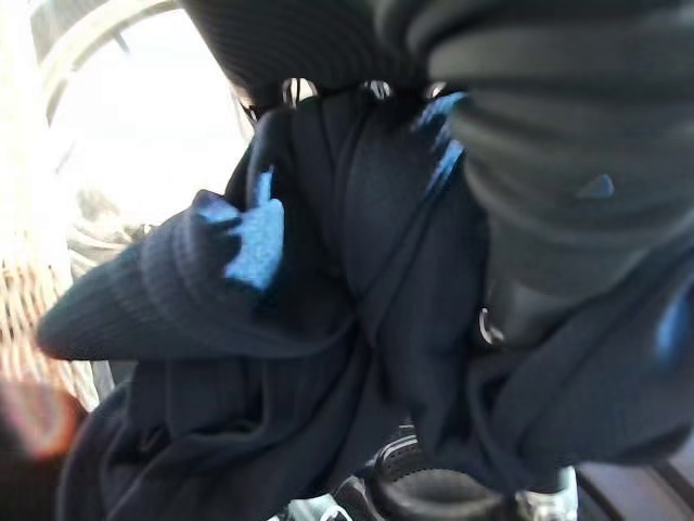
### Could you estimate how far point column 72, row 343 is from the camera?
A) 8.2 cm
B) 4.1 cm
A

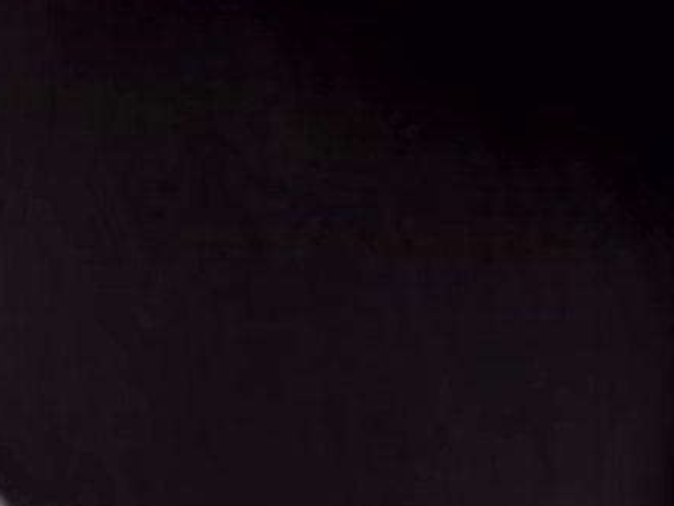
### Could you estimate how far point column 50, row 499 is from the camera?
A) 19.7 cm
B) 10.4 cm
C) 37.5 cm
B

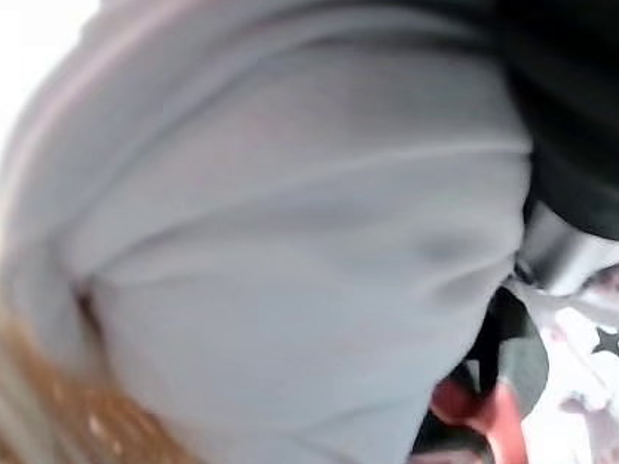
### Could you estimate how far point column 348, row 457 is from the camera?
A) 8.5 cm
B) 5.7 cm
A

